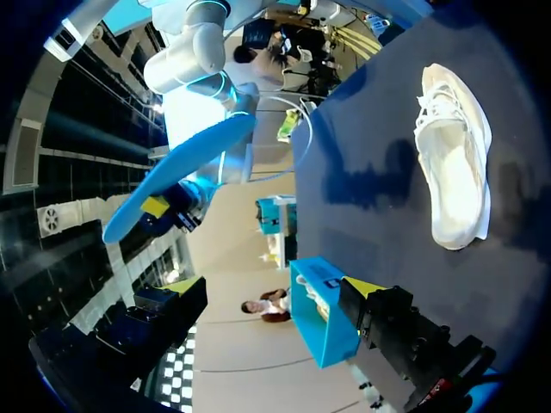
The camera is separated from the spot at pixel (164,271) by 558.9 cm.
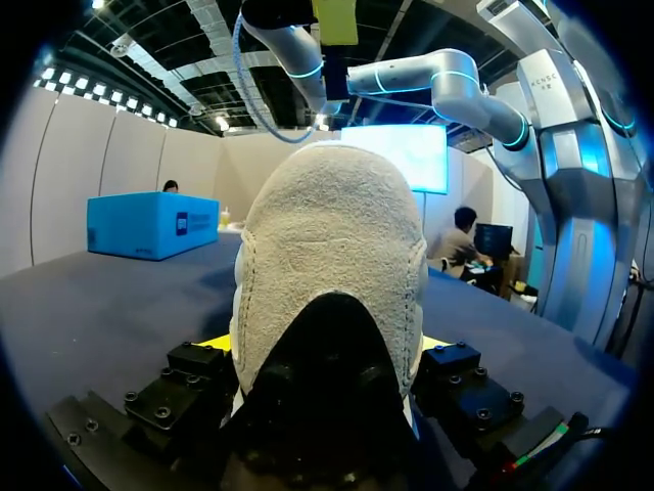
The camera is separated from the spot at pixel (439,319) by 21.9 cm.
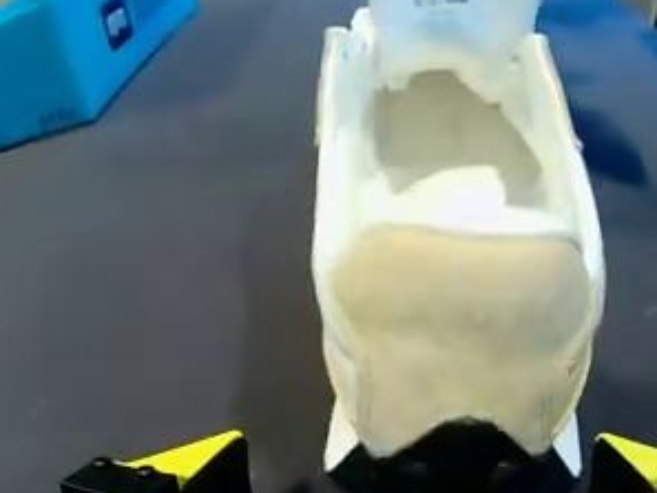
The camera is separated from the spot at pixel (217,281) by 24.0 cm.
